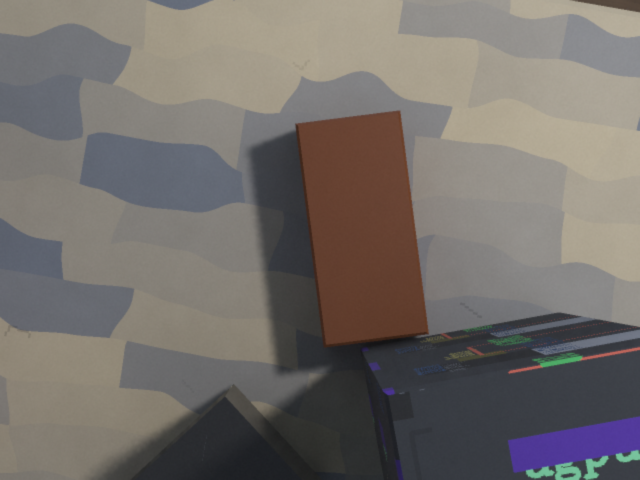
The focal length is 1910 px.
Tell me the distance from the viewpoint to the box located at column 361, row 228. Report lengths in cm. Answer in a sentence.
Looking through the camera, the box located at column 361, row 228 is about 55.8 cm away.
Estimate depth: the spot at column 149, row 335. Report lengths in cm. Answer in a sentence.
The spot at column 149, row 335 is at a depth of 58.2 cm.
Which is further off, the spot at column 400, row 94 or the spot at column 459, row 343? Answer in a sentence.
Ranking the spot at column 400, row 94 and the spot at column 459, row 343 by depth, the farther comes out as the spot at column 400, row 94.
